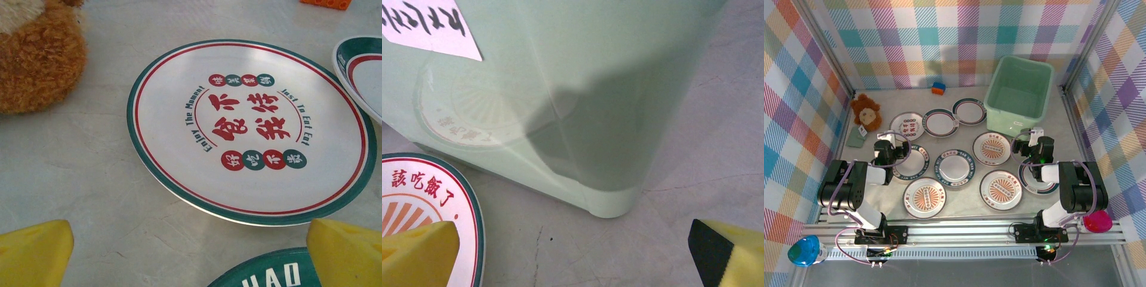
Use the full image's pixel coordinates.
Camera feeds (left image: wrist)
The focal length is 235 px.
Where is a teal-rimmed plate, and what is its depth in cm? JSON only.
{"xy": [251, 128], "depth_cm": 18.3}
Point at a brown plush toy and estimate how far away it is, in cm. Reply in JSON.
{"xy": [35, 54], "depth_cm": 15.2}
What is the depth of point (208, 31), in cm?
27.4
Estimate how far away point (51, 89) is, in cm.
17.1
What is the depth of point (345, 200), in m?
0.13
